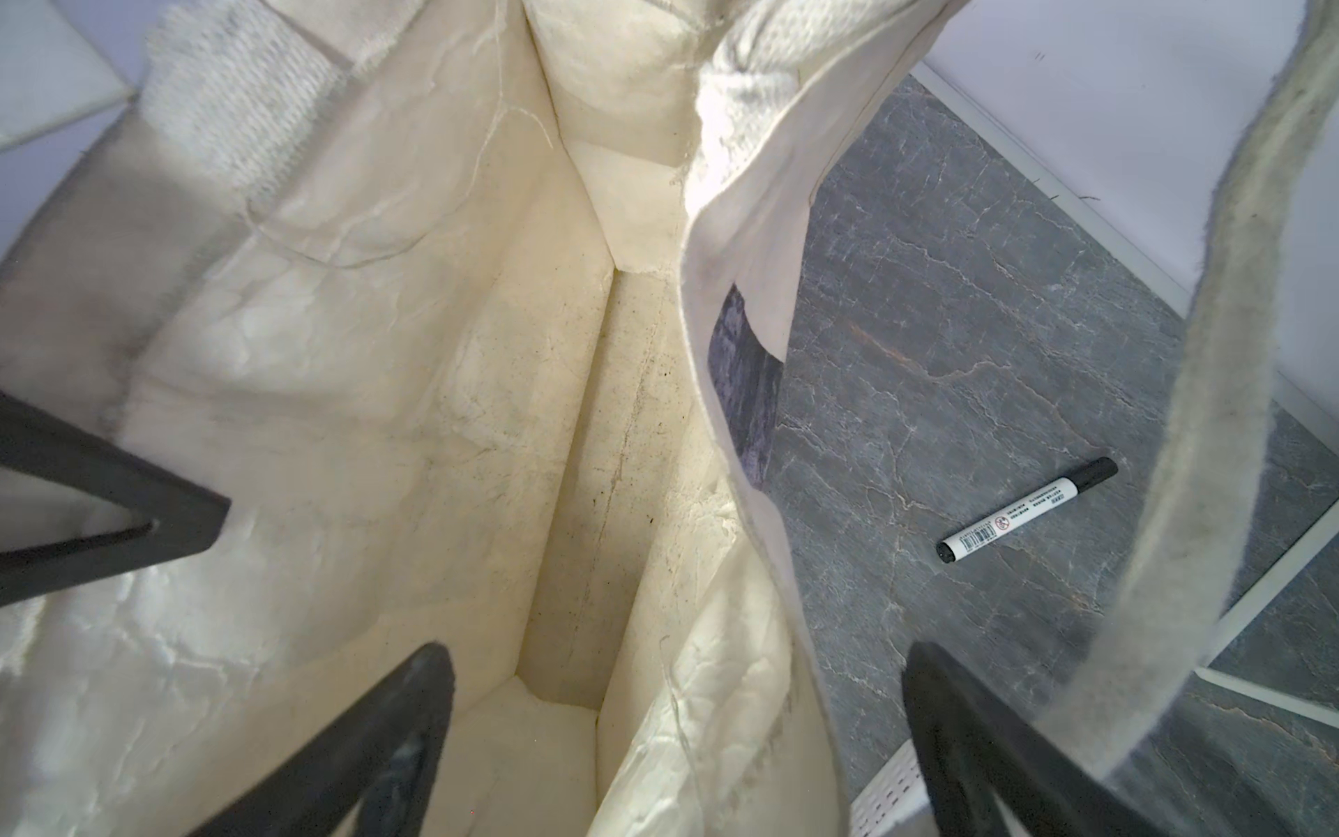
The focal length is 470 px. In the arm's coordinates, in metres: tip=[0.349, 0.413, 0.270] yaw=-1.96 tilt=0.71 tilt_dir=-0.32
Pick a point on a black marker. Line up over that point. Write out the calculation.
Black marker: pixel (955, 547)
Spot straight below the gripper: (693, 566)
Gap right in the picture ≈ 0.181 m
Gap up in the picture ≈ 0.013 m
Picture right, in the arm's axes = (cos(yaw), sin(yaw)) = (cos(-1.96), sin(-1.96)) = (-0.379, -0.925)
Picture up, in the arm's axes = (-sin(yaw), cos(yaw)) = (0.925, -0.379)
Move = gap right · picture right + gap up · picture up = 0.181 · (-0.379, -0.925) + 0.013 · (0.925, -0.379) = (-0.057, -0.172) m
Target = tip + move = (0.349, 0.413) + (-0.057, -0.172) = (0.292, 0.241) m
Distance to move = √((-0.057)² + (-0.172)²) = 0.181 m
Lined up already (within 0.02 m)? 0.181 ≥ 0.02, so no
